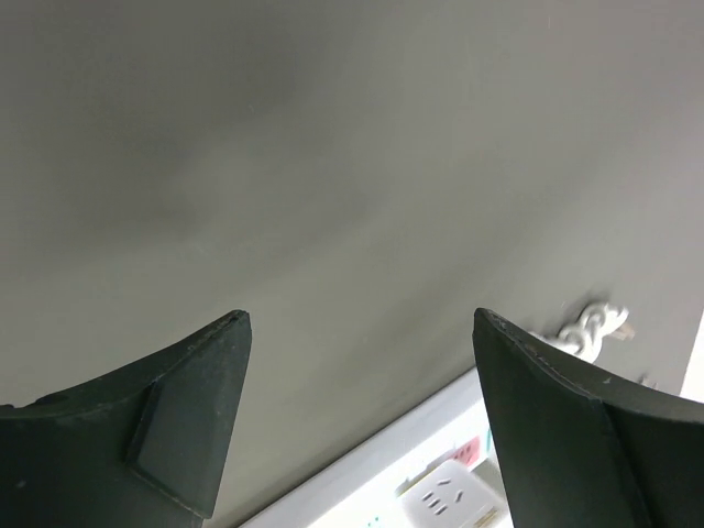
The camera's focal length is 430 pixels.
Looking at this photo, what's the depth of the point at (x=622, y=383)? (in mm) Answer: Around 84 millimetres.
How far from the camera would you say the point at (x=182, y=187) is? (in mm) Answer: Looks like 156 millimetres.
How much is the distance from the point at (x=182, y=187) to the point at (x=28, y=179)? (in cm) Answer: About 4.5 centimetres.
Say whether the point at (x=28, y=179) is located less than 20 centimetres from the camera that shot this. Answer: Yep
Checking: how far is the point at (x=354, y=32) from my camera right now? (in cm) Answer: Around 16.7 centimetres.
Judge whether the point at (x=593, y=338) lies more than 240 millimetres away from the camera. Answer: Yep
